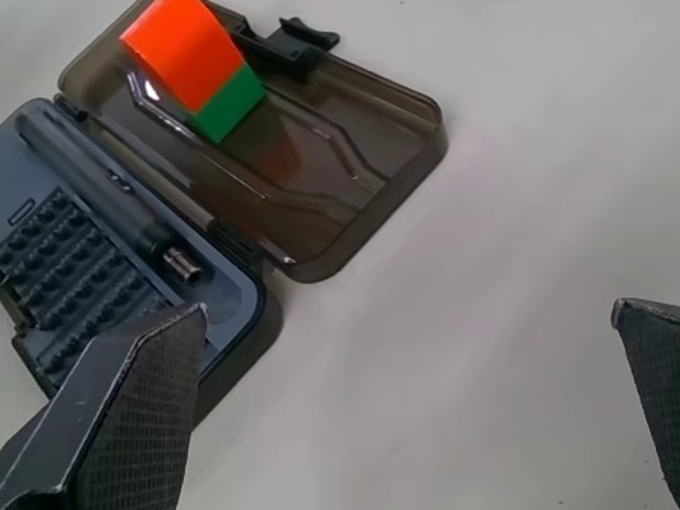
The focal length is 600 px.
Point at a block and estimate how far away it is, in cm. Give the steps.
Pixel: (176, 40)
Edges: (152, 80), (215, 17)
Size in the image = √((215 - 152)² + (80 - 17)²) = 89 px
Actual size ≈ 3.5 cm
Depth = focal length × actual size / size in the image = 600 × 3.5 / 89 = 23.6 cm
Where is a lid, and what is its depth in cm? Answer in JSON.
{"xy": [342, 141], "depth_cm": 23.7}
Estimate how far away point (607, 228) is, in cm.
18.9
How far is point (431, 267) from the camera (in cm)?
20.2
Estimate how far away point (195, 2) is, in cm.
23.4
